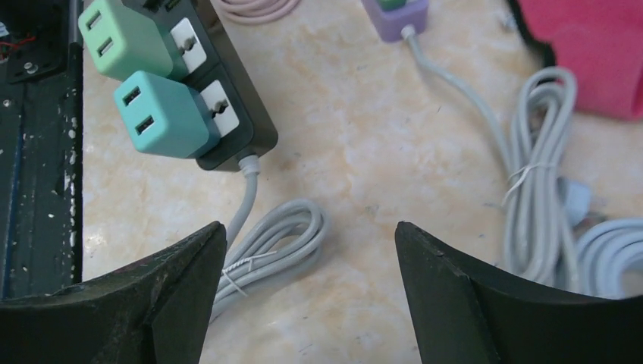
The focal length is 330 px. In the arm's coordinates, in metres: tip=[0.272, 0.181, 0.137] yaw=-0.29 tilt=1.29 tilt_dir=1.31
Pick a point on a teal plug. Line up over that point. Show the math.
Teal plug: pixel (161, 114)
Going straight down, the gripper lands at: (334, 273)
Offset right in the image ≈ -0.075 m
Offset up in the image ≈ 0.057 m
Image right, in the arm's axes = (cos(yaw), sin(yaw)) = (cos(-0.29), sin(-0.29)) = (0.958, -0.286)
Image up, in the arm's axes = (-sin(yaw), cos(yaw)) = (0.286, 0.958)
Move = offset right × image right + offset up × image up = -0.075 × (0.958, -0.286) + 0.057 × (0.286, 0.958) = (-0.056, 0.076) m
New position = tip + move = (0.272, 0.181) + (-0.056, 0.076) = (0.216, 0.257) m
Length of the move = √((-0.056)² + 0.076²) = 0.094 m
Lined up to begin with (within 0.02 m)? 0.094 ≥ 0.02, so no
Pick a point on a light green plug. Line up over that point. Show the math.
Light green plug: pixel (125, 39)
Going straight down, the gripper lands at: (334, 273)
Offset right in the image ≈ -0.097 m
Offset up in the image ≈ 0.097 m
Image right, in the arm's axes = (cos(yaw), sin(yaw)) = (cos(-0.29), sin(-0.29)) = (0.958, -0.286)
Image up, in the arm's axes = (-sin(yaw), cos(yaw)) = (0.286, 0.958)
Move = offset right × image right + offset up × image up = -0.097 × (0.958, -0.286) + 0.097 × (0.286, 0.958) = (-0.065, 0.121) m
New position = tip + move = (0.272, 0.181) + (-0.065, 0.121) = (0.207, 0.302) m
Length of the move = √((-0.065)² + 0.121²) = 0.137 m
Lined up to begin with (within 0.02 m)? 0.137 ≥ 0.02, so no
